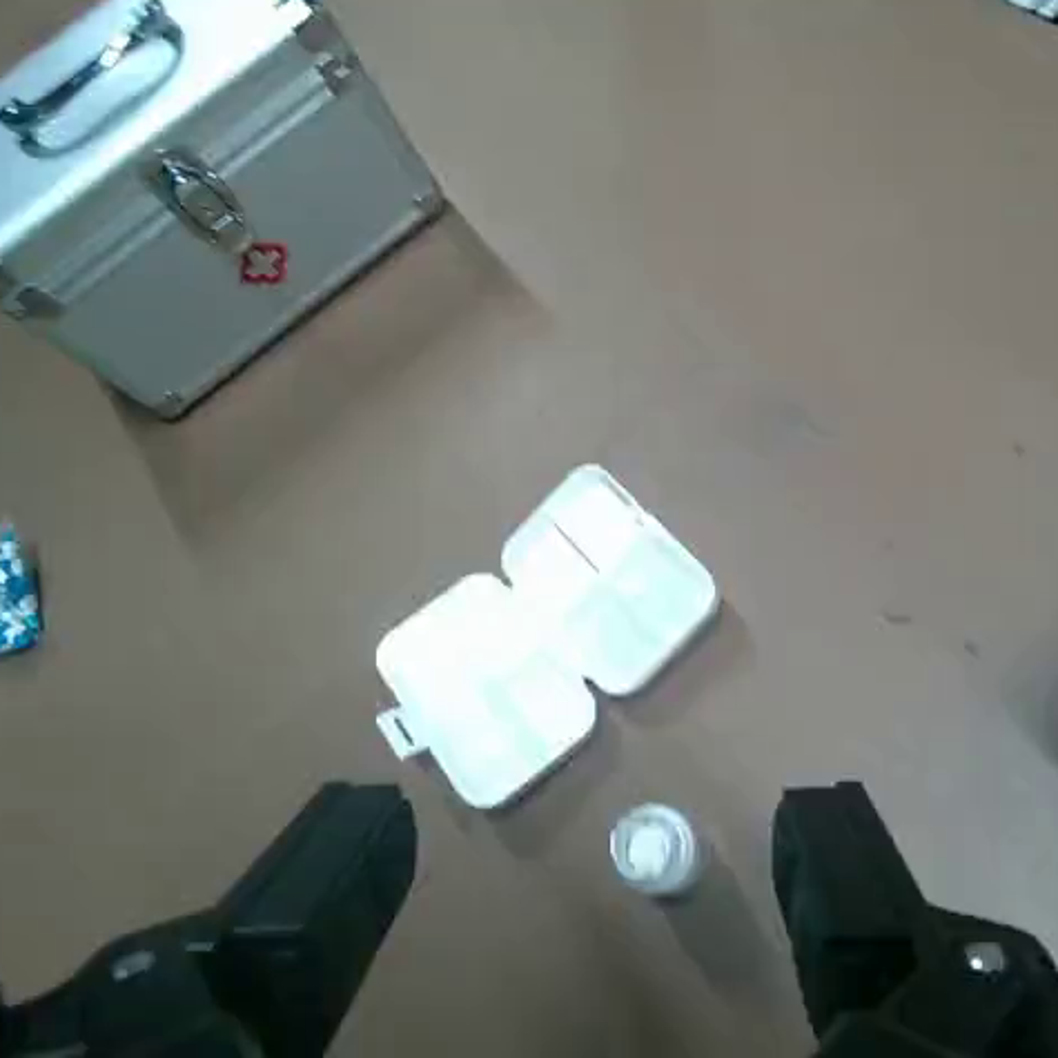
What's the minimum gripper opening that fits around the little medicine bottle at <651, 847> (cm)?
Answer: 3.7 centimetres.
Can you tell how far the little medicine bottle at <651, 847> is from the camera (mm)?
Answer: 337 millimetres.
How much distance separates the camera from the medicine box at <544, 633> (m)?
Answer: 0.429 metres.
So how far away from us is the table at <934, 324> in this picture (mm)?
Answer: 460 millimetres.
